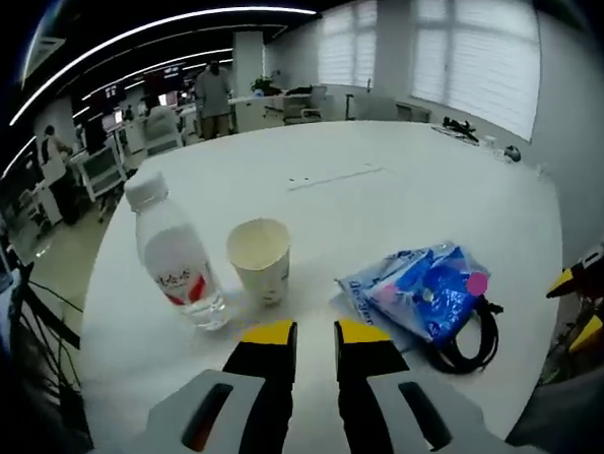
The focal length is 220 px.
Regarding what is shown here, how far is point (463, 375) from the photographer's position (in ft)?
0.476

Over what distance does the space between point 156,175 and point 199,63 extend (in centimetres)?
646.9

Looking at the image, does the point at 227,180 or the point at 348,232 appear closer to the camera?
the point at 348,232

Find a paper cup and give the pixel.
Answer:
(260,257)

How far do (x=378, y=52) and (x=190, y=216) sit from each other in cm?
356.3

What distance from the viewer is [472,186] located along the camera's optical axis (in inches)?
19.49

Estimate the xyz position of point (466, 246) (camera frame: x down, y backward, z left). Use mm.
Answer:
(35, -304, -294)

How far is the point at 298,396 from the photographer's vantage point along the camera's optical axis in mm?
159

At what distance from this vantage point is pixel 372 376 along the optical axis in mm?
55

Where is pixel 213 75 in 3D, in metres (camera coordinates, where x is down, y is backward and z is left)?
(-1.715, -1.867, 1.040)

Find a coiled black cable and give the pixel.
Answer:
(469,335)

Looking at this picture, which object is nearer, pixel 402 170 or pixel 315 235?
pixel 315 235

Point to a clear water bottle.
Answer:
(178, 259)

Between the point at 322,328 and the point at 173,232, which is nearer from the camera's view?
the point at 173,232

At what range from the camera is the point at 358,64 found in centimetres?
277.9

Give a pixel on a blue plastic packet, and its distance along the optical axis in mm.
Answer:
(420, 289), 188 mm

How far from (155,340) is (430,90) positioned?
10.302ft

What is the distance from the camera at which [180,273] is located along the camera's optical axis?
5.85 inches

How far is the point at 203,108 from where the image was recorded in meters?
2.065

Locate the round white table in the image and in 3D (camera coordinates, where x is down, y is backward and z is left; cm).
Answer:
(391, 178), at (-12.4, -50.4, -22.5)

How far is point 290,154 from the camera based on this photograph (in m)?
0.626

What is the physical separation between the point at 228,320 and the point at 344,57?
4254 mm
